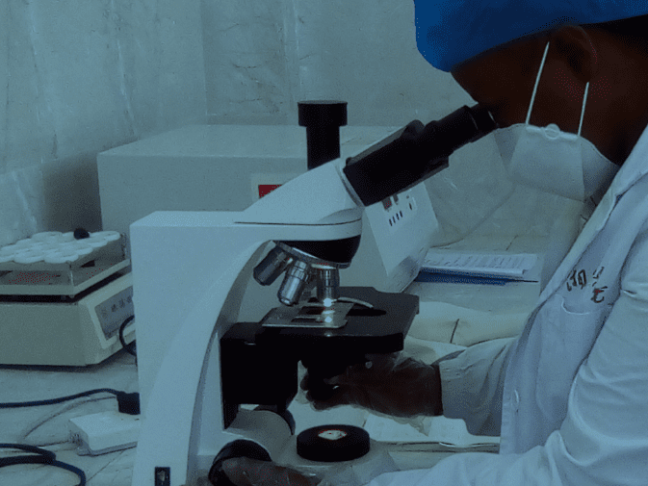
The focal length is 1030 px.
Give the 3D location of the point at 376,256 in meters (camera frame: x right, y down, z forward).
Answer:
(0.10, 0.02, 1.89)

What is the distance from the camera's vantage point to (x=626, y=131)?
875 mm

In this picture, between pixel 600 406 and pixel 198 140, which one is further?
pixel 198 140

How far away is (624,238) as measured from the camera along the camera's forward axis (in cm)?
80

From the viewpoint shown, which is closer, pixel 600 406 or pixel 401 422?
pixel 600 406

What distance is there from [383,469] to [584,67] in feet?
1.47

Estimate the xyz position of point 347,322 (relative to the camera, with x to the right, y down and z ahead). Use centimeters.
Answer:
(2, 8, 103)

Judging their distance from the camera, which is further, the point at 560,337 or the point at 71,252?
the point at 71,252

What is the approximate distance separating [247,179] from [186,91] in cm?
73

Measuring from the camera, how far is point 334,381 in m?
1.21

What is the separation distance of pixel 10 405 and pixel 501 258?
3.57 feet

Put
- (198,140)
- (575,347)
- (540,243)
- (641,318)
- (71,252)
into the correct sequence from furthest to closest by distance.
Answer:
1. (540,243)
2. (198,140)
3. (71,252)
4. (575,347)
5. (641,318)

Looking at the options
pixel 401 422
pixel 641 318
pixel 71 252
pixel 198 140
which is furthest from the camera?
pixel 198 140

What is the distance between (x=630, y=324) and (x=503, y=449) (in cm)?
27

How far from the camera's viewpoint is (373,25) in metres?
2.47

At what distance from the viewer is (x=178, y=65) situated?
8.03 ft

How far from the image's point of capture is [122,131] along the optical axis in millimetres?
2187

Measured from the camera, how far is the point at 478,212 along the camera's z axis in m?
2.49

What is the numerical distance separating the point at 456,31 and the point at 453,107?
64.4 inches

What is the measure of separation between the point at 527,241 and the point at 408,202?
4.36ft

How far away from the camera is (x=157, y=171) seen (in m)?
1.88

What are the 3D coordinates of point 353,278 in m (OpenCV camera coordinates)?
(0.06, 0.07, 1.91)

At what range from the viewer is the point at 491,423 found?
46.7 inches
